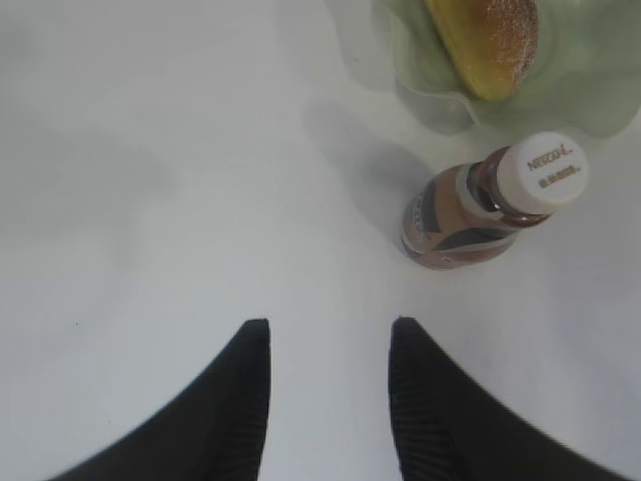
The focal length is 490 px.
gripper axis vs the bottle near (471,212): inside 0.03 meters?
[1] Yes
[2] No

[2] No

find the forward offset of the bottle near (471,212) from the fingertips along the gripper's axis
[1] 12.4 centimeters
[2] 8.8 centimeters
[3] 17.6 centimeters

[1] 12.4 centimeters

